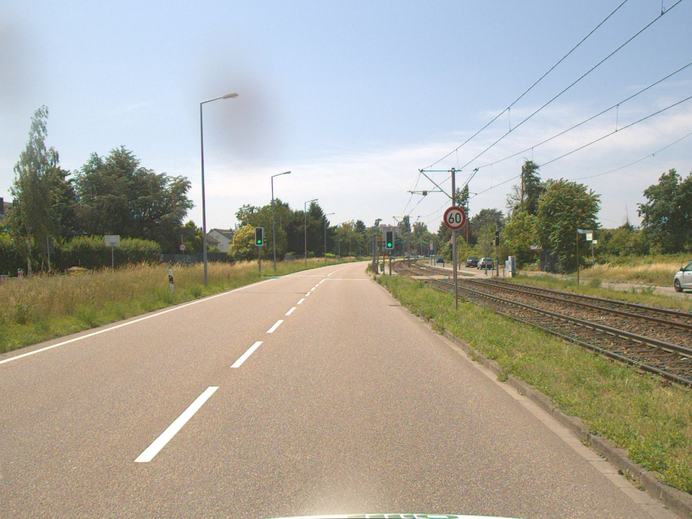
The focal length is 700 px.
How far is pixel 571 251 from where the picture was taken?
59.7 m

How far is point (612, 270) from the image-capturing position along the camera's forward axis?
49320 millimetres

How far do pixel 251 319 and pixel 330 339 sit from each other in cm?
441

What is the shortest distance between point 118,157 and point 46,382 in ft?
226

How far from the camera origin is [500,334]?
37.1ft

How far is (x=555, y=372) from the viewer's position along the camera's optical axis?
27.0 feet

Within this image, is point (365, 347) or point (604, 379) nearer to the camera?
point (604, 379)

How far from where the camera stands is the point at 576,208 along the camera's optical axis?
60397 mm

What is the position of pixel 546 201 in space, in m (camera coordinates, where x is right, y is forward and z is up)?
(18.02, 62.15, 4.99)

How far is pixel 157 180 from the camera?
243 ft

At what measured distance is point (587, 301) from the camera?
25774 mm

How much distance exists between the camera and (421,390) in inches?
308

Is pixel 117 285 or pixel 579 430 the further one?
pixel 117 285

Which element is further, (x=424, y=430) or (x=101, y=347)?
(x=101, y=347)

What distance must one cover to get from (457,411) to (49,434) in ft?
12.0

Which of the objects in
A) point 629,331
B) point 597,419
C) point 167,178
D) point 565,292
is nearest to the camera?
point 597,419

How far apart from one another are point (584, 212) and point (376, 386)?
55.5 m

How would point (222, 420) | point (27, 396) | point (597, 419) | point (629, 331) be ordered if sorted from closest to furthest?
point (597, 419) → point (222, 420) → point (27, 396) → point (629, 331)

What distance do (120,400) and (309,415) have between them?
6.81 feet

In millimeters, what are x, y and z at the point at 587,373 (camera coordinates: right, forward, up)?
(2774, 7930, -1240)

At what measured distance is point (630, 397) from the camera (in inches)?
274

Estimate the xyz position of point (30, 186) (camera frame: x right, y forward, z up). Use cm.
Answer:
(-2152, 4826, 475)

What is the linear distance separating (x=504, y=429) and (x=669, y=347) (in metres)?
8.73
